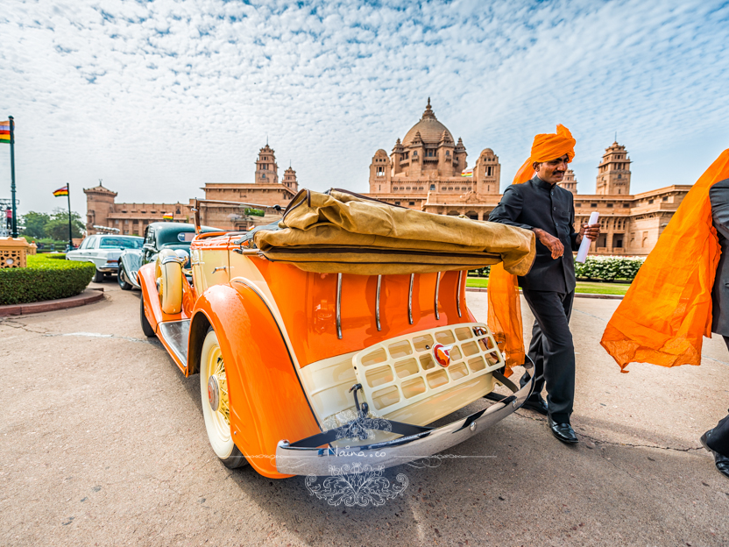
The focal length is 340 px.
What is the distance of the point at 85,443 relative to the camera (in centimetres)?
207

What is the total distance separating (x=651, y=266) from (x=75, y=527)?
312cm

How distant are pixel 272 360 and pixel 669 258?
2132 millimetres

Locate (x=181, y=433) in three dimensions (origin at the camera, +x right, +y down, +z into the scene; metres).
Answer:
(-1.22, 1.06, 2.24)

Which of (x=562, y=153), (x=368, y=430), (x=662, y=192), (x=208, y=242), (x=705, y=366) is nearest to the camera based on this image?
(x=368, y=430)

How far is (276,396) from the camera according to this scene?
1.57 m

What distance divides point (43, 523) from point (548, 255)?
303 cm

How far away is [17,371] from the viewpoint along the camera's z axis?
3132 millimetres

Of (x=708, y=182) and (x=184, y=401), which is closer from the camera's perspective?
(x=708, y=182)

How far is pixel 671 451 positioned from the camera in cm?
219

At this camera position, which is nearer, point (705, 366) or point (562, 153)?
point (562, 153)

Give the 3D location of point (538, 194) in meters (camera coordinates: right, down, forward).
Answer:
(1.25, -0.57, 2.50)

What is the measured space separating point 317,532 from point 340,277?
3.77 feet

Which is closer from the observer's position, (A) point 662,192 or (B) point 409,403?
(B) point 409,403

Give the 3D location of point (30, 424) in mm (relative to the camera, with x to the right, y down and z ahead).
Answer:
(-2256, 1018, 2246)

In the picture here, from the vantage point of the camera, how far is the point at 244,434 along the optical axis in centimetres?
158

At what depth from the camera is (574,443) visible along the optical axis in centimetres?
224

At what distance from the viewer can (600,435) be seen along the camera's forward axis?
238cm

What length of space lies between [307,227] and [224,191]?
160 feet

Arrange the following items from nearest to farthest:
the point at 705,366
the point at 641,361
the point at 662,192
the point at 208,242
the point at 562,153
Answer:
the point at 641,361
the point at 562,153
the point at 208,242
the point at 705,366
the point at 662,192

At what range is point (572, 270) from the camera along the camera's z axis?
2453 mm

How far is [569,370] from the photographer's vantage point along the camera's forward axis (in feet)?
7.44

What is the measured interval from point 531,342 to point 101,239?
12.8 m
